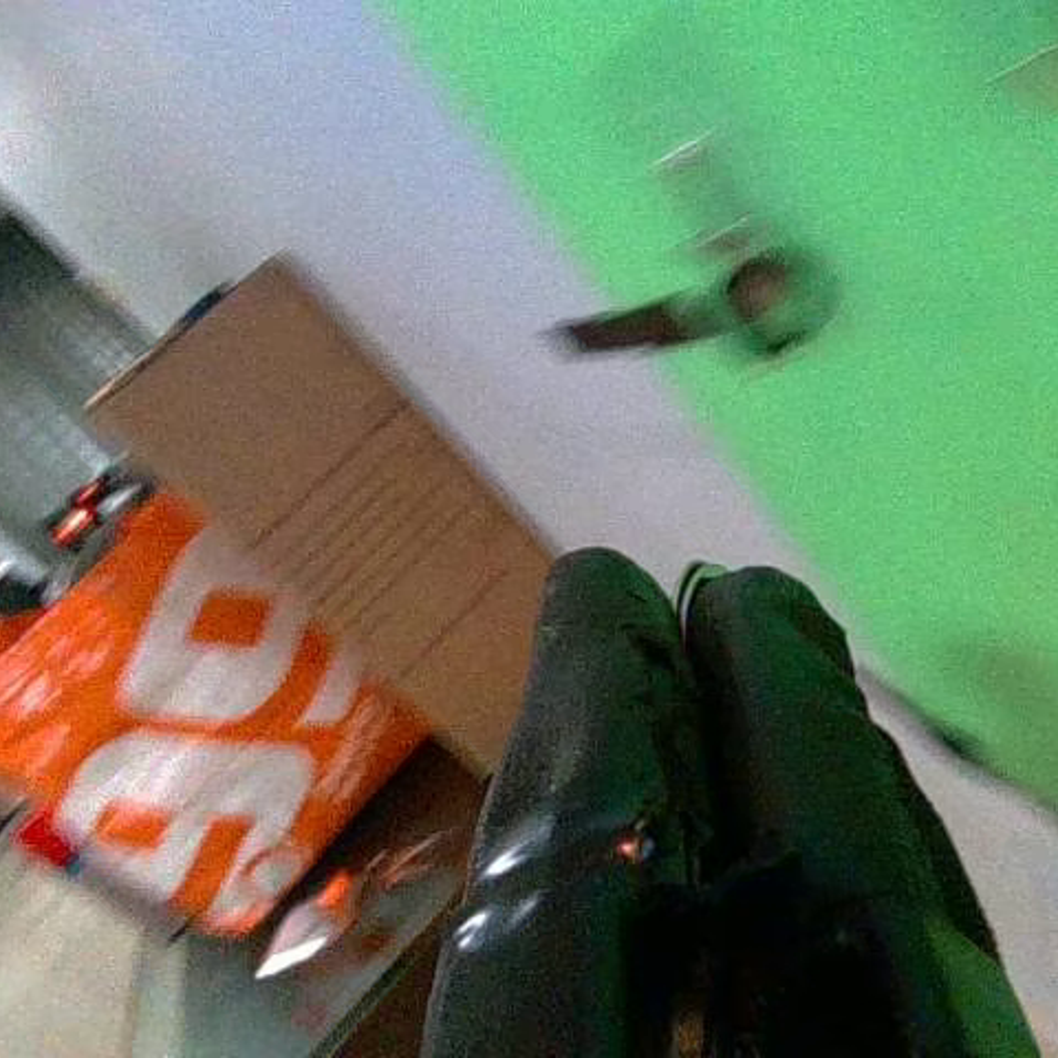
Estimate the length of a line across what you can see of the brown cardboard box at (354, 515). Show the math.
Real size ~ 15.3 cm
Endpoints: (292, 585), (432, 430)
Size in pixels = sqrt((432 - 292)**2 + (585 - 430)**2) = 209 px
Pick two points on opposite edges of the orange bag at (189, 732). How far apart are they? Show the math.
Real size ~ 30.1 cm
Endpoints: (50, 608), (319, 849)
Size in pixels = sqrt((319 - 50)**2 + (849 - 608)**2) = 361 px
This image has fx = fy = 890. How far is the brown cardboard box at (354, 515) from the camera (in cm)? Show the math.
Depth = focal length * real size / size in pixels = 890 * 15.3 / 209 = 65.2 cm
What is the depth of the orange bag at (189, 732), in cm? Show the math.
Depth = focal length * real size / size in pixels = 890 * 30.1 / 361 = 74.2 cm
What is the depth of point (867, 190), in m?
0.179
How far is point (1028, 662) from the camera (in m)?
0.280
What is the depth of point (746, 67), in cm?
17.7
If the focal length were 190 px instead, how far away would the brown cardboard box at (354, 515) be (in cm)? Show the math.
Depth = focal length * real size / size in pixels = 190 * 15.3 / 209 = 13.9 cm
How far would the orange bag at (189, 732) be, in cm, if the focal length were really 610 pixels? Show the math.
Depth = focal length * real size / size in pixels = 610 * 30.1 / 361 = 50.9 cm
